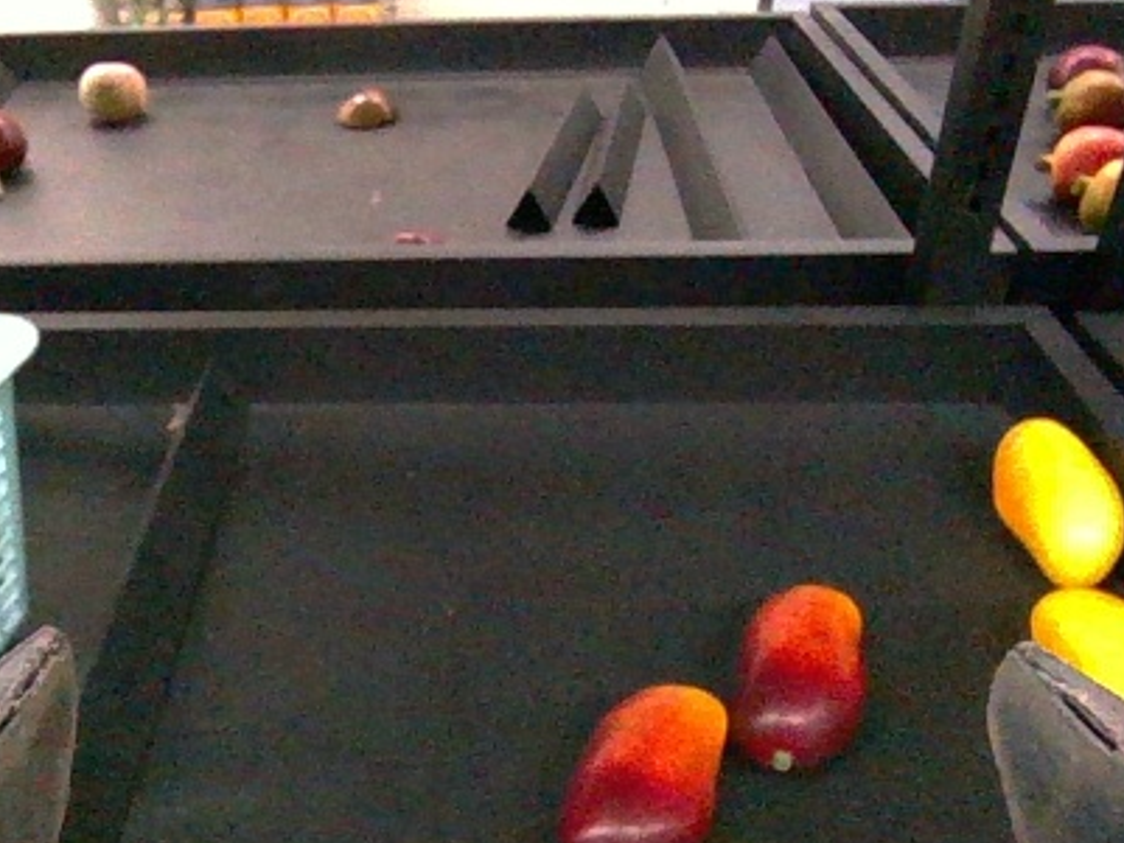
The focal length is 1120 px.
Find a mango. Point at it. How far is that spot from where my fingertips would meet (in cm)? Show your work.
Where the fingertips would meet: at (528, 679), depth ≈ 10.0 cm
Mango: at (1060, 499), depth ≈ 66.6 cm
Ahead = object depth − fingertip depth = 66.6 − 10.0 = 56.6 cm
Right of the fingertips ≈ 36.4 cm
Down from the fingertips ≈ 2.0 cm
Straight-line distance = √(ahead² + right² + down²) = √(56.6² + 36.4² + 2.0²) = 67.3 cm
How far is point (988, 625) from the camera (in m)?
0.647
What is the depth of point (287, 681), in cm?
63.2
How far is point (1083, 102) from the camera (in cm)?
124.9
